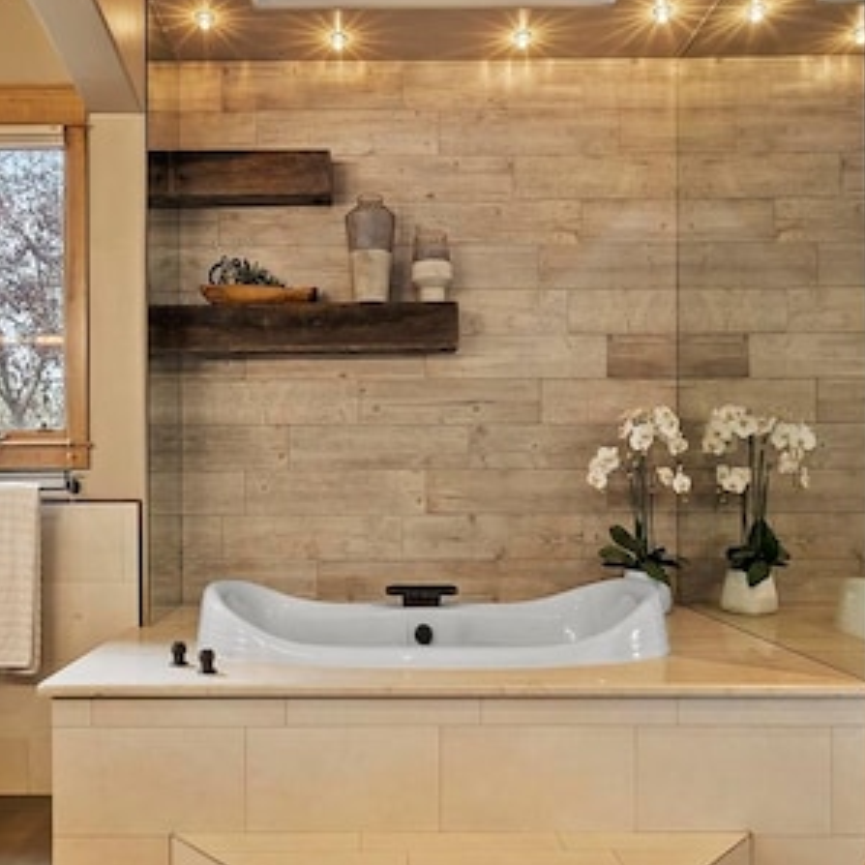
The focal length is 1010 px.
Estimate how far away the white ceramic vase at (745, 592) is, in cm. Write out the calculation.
Edges: (720, 594), (779, 594)
True size: about 18.8 cm
Size in pixels = 779 - 720 = 59 px
Depth = focal length * true size / size in pixels = 1010 * 18.8 / 59 = 321.8 cm
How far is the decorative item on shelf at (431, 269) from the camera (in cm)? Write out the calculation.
Edges: (431, 229), (431, 302)
True size: about 25.8 cm
Size in pixels = 302 - 229 = 73 px
Depth = focal length * true size / size in pixels = 1010 * 25.8 / 73 = 357.0 cm
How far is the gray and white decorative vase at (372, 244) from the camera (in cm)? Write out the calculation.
Edges: (369, 198), (369, 303)
True size: about 36.6 cm
Size in pixels = 303 - 198 = 105 px
Depth = focal length * true size / size in pixels = 1010 * 36.6 / 105 = 352.1 cm
